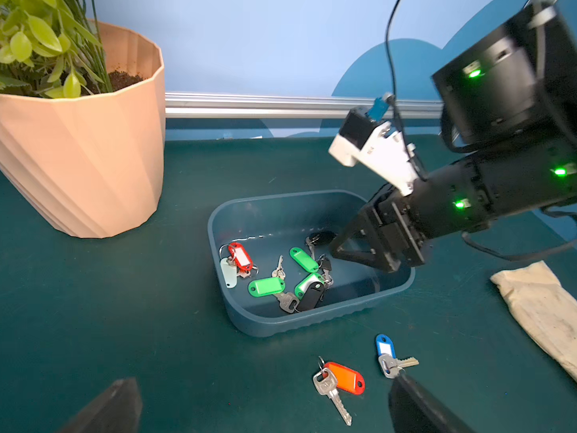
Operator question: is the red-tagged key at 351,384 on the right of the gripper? yes
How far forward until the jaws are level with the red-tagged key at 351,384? 11.5 centimeters
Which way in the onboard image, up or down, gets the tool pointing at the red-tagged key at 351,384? down
